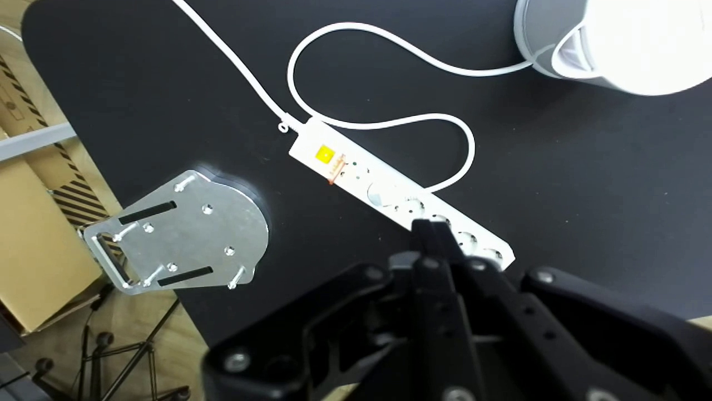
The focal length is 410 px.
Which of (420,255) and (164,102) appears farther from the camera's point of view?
(164,102)

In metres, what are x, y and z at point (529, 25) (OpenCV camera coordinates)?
(0.176, -0.182, 0.419)

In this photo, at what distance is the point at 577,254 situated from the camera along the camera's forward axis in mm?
564

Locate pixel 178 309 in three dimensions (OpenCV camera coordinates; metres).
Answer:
(-0.719, 0.431, 1.639)

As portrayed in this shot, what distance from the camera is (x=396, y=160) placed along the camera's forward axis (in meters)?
0.536

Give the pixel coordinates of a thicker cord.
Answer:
(233, 58)

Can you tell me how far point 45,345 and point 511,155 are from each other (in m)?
2.132

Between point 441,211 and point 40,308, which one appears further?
point 40,308

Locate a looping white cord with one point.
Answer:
(389,123)

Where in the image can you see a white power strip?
(370, 181)

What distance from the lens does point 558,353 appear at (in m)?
0.082

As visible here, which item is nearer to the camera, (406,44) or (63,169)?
(406,44)

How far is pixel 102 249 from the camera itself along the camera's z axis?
617mm

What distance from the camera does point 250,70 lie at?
1.662 feet

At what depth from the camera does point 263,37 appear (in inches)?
19.27

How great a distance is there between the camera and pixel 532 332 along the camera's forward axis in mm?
90

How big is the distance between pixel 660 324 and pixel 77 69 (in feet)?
2.112

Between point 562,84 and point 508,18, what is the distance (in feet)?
0.331

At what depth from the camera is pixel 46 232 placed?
3.946ft

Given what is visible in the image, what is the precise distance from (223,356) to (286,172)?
481mm
